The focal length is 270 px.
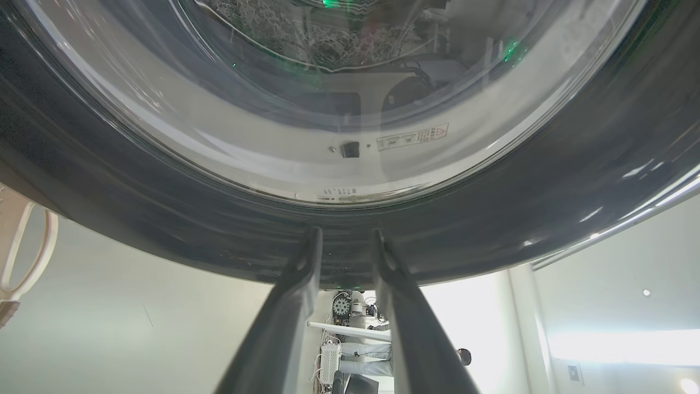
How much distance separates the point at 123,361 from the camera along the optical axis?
0.475 m

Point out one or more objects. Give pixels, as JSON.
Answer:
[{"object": "washing machine door", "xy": [164, 229]}]
